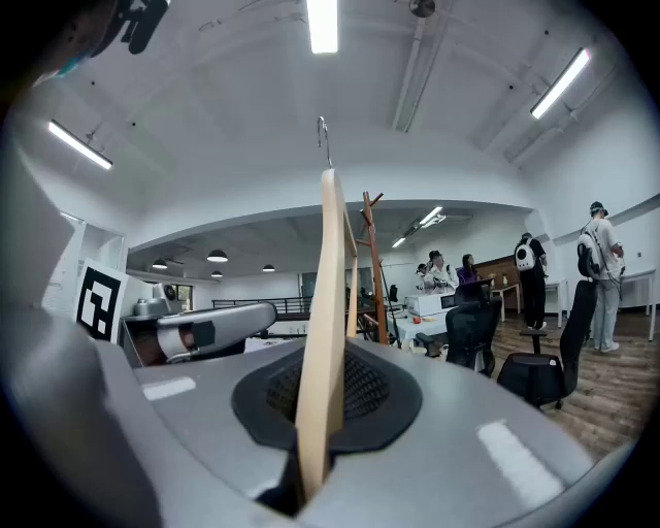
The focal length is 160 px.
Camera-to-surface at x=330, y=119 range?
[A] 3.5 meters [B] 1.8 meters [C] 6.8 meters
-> [B]
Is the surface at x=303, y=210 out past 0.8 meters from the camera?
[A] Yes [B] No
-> [A]
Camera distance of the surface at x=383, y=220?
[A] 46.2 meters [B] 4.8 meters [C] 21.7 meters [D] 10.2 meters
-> [B]
